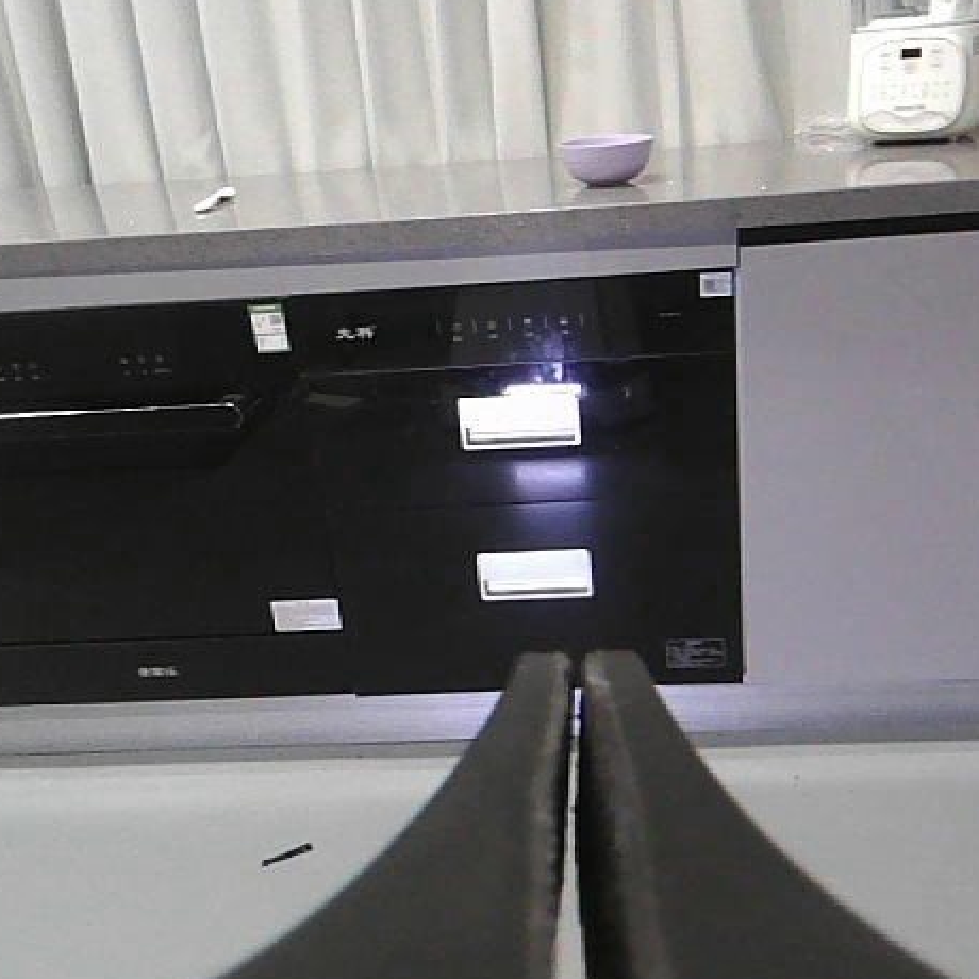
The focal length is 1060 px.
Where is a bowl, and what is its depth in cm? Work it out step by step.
Position in the image: (603, 160)
Edges: (562, 160), (645, 160)
Apparent size = 645 - 562 = 83 px
Actual size: about 11.0 cm
Distance from the camera = focal length * actual size / apparent size = 1060 * 11.0 / 83 = 140.5 cm
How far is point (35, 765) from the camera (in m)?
1.681
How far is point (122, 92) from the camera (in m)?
1.881
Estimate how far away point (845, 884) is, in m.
1.354
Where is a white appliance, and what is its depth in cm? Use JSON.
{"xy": [918, 41], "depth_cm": 152.1}
